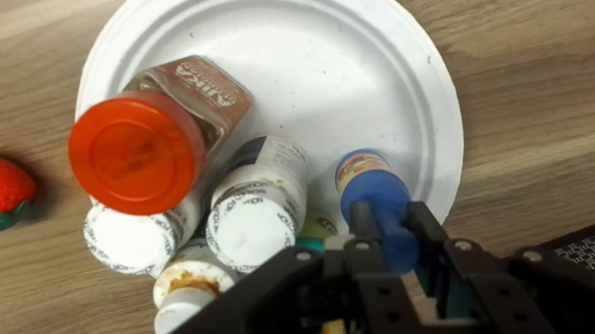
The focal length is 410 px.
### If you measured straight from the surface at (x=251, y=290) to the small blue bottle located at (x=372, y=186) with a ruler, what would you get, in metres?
0.091 m

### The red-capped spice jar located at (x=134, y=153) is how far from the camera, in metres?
0.143 m

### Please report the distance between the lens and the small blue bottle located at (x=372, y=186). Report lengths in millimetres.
180 mm

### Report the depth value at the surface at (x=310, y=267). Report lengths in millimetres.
114 mm

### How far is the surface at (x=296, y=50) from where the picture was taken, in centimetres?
23.1 cm

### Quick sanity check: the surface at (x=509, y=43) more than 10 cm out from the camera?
yes

